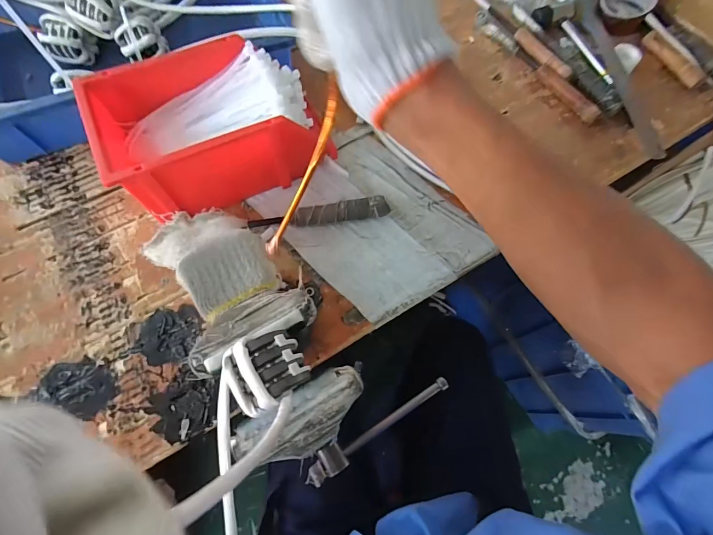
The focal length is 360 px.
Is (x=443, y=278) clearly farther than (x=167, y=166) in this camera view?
Yes

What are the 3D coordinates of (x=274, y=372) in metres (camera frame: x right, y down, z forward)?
(-0.057, 0.073, 0.248)

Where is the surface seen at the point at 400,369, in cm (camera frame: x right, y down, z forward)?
(15.6, 36.2, 123.4)

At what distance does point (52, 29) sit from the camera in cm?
54.4

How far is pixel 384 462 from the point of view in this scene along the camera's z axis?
2.300 ft

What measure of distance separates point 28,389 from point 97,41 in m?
0.519

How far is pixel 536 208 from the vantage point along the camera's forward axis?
19.1cm

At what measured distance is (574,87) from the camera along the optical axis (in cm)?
58.5

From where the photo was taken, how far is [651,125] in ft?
1.755

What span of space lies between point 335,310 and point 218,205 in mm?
202

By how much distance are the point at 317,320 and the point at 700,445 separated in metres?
0.339

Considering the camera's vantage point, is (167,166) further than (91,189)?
No

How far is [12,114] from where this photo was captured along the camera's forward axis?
44.8 cm

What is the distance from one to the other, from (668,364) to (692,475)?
0.187ft

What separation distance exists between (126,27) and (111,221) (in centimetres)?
28.7

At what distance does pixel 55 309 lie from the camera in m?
0.430

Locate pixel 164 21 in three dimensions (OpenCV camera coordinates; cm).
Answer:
(-30.0, -38.5, 58.1)

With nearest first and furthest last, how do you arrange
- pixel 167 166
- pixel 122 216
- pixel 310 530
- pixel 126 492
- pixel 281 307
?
pixel 126 492 < pixel 281 307 < pixel 167 166 < pixel 310 530 < pixel 122 216

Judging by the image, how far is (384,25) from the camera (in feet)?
0.544

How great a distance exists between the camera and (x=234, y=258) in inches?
13.03

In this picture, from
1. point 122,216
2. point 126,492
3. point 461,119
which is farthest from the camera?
point 122,216

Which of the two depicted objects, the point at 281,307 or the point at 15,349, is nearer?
the point at 281,307

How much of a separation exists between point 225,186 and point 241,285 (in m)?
0.184
